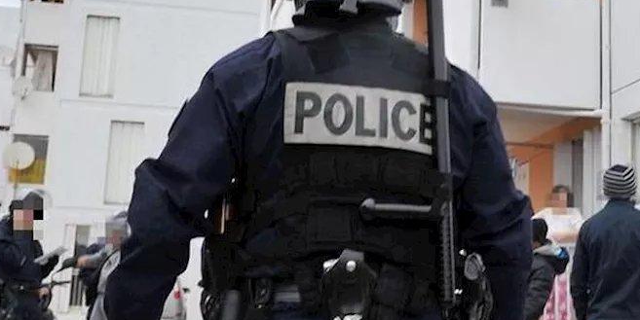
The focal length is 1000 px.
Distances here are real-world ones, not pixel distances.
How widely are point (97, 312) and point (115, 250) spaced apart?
0.61 metres

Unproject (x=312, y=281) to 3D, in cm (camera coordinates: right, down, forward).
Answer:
(-2, 33, 271)

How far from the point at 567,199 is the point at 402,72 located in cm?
986

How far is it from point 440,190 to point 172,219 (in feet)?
2.47

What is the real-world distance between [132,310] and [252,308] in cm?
34

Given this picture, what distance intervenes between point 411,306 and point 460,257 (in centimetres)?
30

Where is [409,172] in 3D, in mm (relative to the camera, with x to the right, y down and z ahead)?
(255, 36, 2856)

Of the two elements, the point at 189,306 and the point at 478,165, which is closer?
the point at 478,165

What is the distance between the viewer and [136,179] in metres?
2.75

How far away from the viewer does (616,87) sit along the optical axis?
12.2 metres

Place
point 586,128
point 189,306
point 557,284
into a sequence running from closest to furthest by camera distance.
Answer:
1. point 557,284
2. point 586,128
3. point 189,306

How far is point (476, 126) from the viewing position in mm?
3073

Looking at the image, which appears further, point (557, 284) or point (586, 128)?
point (586, 128)

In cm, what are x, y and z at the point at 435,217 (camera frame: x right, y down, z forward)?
(32, 16, 280)

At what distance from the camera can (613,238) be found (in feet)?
21.7

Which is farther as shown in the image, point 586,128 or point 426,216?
point 586,128

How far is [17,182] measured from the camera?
30.2 m

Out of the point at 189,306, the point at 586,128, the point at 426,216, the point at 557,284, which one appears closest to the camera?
the point at 426,216

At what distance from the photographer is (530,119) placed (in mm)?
13082

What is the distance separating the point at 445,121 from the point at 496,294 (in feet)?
1.82

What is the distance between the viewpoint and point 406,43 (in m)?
3.02

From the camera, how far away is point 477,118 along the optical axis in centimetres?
305

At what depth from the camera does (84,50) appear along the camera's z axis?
3041cm
